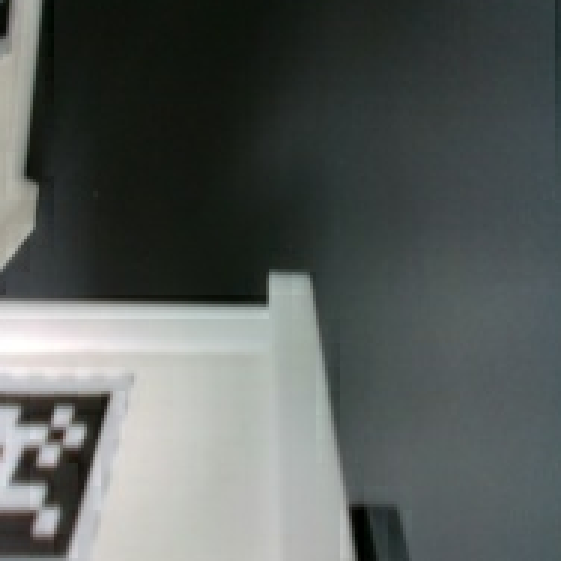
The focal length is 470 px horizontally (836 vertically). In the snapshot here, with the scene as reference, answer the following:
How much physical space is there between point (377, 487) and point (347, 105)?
7.2 cm

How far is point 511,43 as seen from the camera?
0.418ft

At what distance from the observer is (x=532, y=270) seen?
0.14 m

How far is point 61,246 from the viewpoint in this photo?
13.6cm

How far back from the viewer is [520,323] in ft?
0.47

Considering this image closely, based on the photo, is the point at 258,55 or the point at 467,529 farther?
the point at 467,529

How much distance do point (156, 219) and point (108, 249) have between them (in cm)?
1.5

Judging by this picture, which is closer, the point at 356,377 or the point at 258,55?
the point at 258,55

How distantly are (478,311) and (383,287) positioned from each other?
0.03 m

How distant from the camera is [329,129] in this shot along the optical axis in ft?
0.43

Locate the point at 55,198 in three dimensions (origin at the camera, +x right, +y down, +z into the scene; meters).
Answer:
(-0.064, -0.013, 0.133)

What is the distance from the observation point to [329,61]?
0.13m

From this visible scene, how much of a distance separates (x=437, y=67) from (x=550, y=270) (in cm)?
5.0

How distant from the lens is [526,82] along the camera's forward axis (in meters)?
0.13

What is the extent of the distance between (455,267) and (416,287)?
1.2cm

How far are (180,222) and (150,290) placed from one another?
0.050ft

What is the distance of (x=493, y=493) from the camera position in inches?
6.18

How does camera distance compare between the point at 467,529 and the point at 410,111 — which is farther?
the point at 467,529

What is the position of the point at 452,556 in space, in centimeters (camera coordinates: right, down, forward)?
(5.8, 5.3, 16.2)

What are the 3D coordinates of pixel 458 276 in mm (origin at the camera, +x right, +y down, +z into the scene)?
(53, -1, 141)

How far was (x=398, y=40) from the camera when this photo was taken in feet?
0.41
